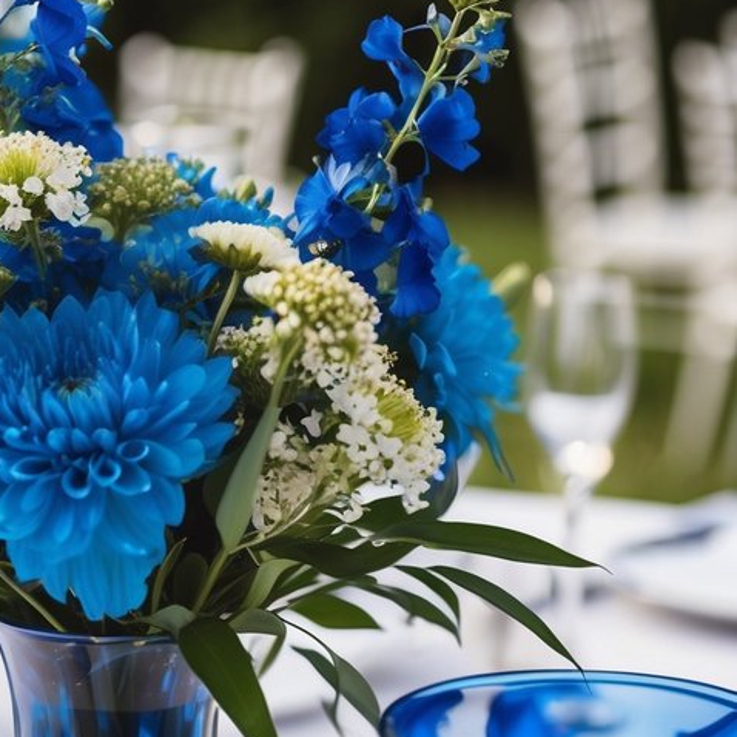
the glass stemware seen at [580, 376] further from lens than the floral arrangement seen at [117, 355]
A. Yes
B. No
A
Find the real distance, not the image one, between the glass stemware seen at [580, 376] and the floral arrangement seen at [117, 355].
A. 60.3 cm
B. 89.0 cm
B
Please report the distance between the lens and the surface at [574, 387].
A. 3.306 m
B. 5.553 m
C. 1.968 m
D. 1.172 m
C
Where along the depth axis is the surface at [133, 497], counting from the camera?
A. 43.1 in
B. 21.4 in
A
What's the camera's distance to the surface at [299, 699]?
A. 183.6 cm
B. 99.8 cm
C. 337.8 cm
A
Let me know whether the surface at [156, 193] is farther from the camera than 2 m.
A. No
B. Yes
A
